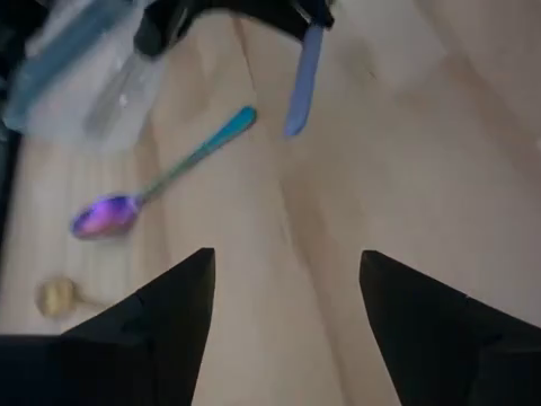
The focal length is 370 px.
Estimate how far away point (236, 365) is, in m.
0.23
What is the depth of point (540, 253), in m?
0.17
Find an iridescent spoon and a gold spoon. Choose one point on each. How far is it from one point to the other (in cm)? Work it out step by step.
Iridescent spoon: pixel (105, 220), depth ≈ 32.6 cm
Gold spoon: pixel (60, 298), depth ≈ 34.1 cm
Offset in the image plane ≈ 8.9 cm
Depth offset = 34.1 - 32.6 = 1.5 cm
Total distance = sqrt(offset in the image plane^2 + depth offset^2) = sqrt(8.9^2 + 1.5^2) = 9.0 cm
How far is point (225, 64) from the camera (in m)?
0.34
